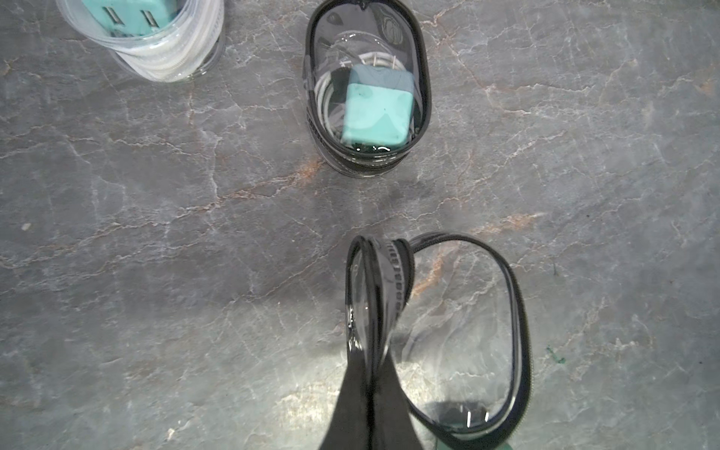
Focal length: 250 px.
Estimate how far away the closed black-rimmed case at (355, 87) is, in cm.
15.4
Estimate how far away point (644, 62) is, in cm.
23.3
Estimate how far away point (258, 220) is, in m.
0.171
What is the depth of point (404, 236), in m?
0.185
